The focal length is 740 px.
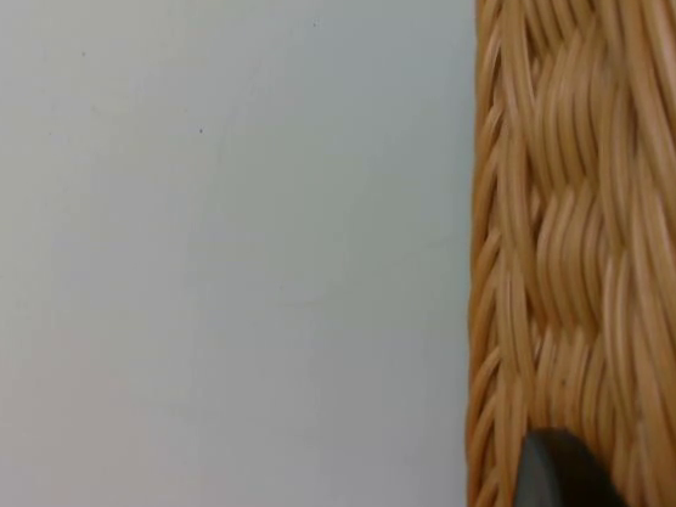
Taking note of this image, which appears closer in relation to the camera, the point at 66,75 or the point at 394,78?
the point at 66,75

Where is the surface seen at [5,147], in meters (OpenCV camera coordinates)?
(-0.104, -0.033, 0.233)

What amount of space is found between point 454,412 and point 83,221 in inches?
6.35

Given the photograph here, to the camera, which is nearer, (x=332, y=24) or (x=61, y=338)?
(x=61, y=338)

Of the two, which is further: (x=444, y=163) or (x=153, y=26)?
(x=444, y=163)

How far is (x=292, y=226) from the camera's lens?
277 mm

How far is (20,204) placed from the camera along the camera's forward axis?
0.23 m

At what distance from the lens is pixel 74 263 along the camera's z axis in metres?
0.24

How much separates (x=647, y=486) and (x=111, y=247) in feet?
0.60

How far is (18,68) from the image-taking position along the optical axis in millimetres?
238

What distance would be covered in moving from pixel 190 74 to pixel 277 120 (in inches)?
1.40

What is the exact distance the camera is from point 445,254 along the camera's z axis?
30.9cm

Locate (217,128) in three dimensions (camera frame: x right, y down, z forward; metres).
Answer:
(-0.043, -0.045, 0.267)

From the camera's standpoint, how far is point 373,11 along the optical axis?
0.30 m

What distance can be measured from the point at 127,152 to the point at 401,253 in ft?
0.37

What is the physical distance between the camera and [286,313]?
272 mm

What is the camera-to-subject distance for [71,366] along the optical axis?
23.5 cm

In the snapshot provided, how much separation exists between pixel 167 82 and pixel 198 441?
0.12m

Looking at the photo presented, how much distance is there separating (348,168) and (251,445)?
0.11 m

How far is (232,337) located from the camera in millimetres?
261

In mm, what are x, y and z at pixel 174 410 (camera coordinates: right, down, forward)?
(-55, 52, 249)
